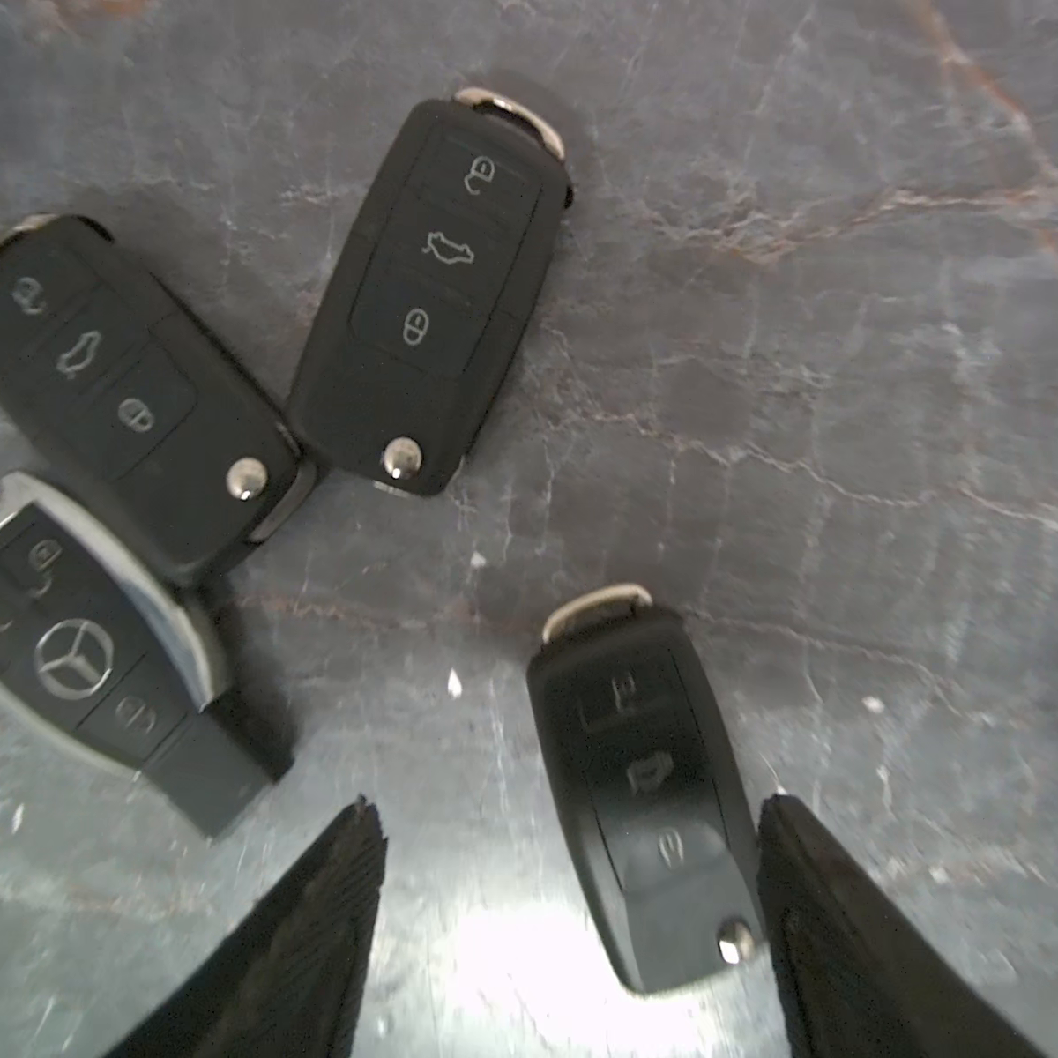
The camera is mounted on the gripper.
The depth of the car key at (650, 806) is 4.1 inches.
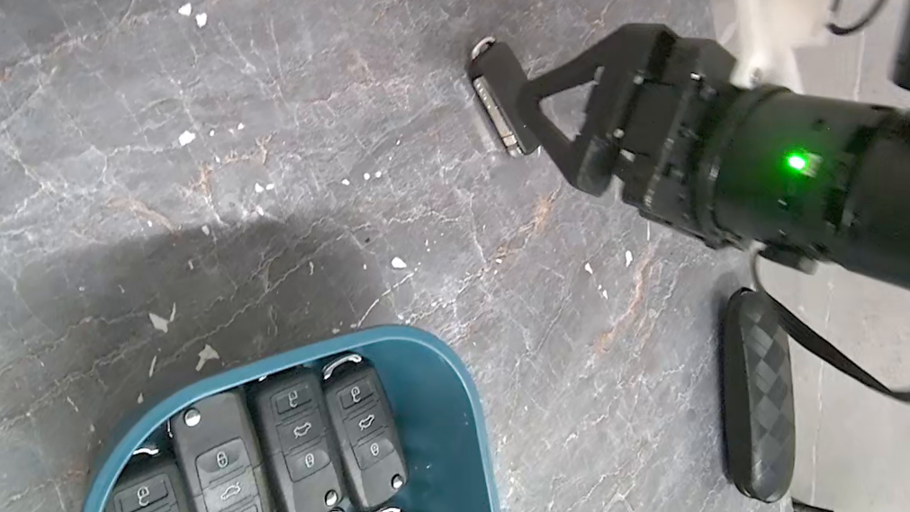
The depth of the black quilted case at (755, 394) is 19.2 inches.
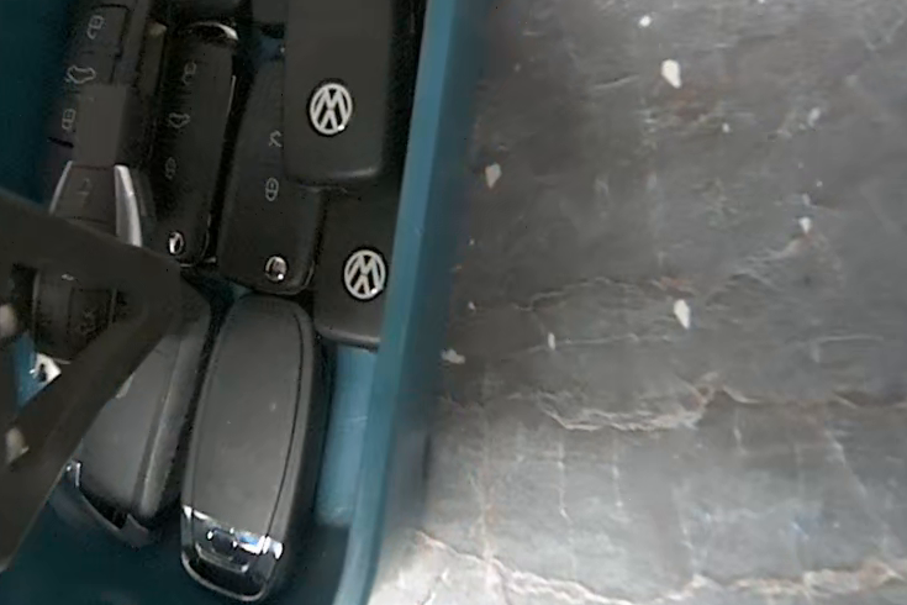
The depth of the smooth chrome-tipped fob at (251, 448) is 9.2 inches.
